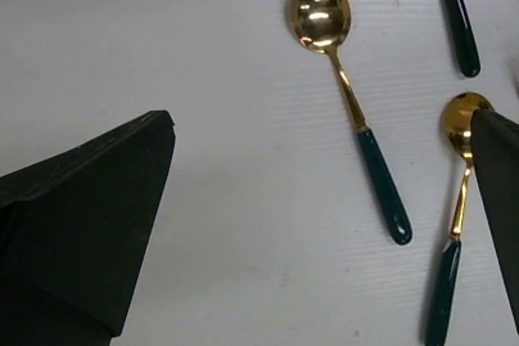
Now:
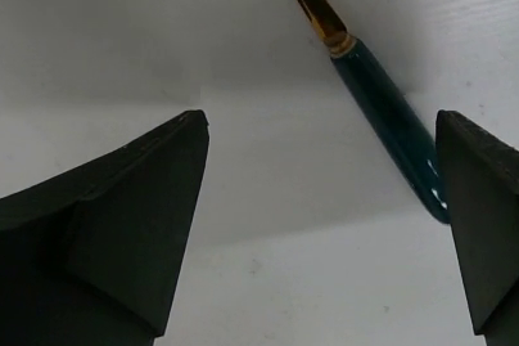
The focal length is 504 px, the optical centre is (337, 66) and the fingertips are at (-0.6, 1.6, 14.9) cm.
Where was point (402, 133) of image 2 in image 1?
[383, 181]
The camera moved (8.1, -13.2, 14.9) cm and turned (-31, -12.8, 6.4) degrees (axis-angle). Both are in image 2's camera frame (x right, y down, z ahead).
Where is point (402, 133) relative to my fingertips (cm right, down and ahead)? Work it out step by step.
Same point in image 1: (383, 181)
Lens distortion: small
Without the rotation = (383, 181) rotated by (31, 12.8, -6.4) degrees = (504, -115)
Shift in y = -115 - 133 = -248 px
Pixels from centre = -115 - 66 = -181 px
Depth = (focal length * move down - pixels from centre * move ahead) / shift = (504 * (-13.2) - (-181) * 14.9) / (-248) = (-6652.8 - (-2696.9)) / (-248) = -3955.9 / (-248) = 16.0 cm
Right of the camera = (x - centre x) * depth / focal length = (402 - 337) * 16.0 / 504 = 2.1 cm
Down from the camera = (y - centre y) * depth / focal length = (133 - 66) * 16.0 / 504 = 2.1 cm
Offset = (right, down, depth) - fingertips = (2.1, 2.1, 16.0) - (-0.6, 1.6, 14.9) = (2.7, 0.5, 1.1) cm
Would the fingertips close on that exact spot? maybe
